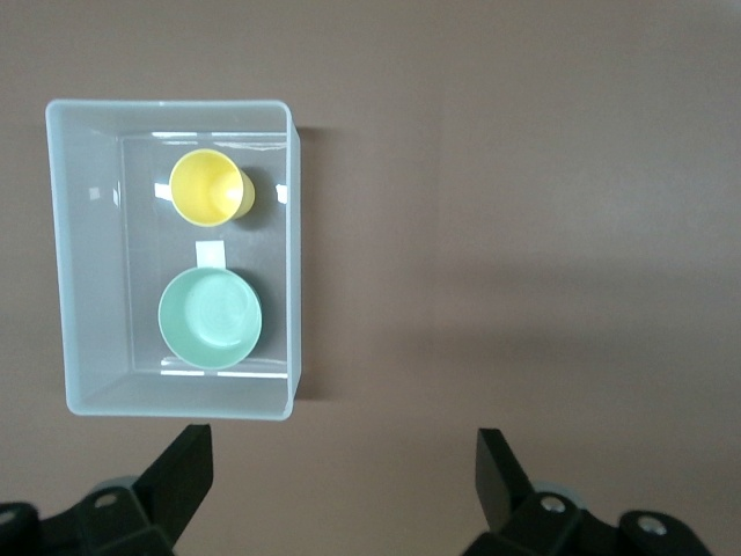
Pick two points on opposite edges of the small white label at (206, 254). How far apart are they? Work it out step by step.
True size ≈ 3.6 cm
Edge pixels: (196, 254), (225, 254)
Size in pixels = 225 − 196 = 29 px
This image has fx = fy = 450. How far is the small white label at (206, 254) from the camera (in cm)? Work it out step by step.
Distance from the camera = focal length × true size ÷ size in pixels = 450 × 3.6 ÷ 29 = 55.9 cm
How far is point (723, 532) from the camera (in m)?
0.576
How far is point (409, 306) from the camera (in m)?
0.551
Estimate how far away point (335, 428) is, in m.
0.571
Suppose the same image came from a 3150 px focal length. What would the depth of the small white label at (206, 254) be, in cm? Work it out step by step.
Distance from the camera = focal length × true size ÷ size in pixels = 3150 × 3.6 ÷ 29 = 391.0 cm
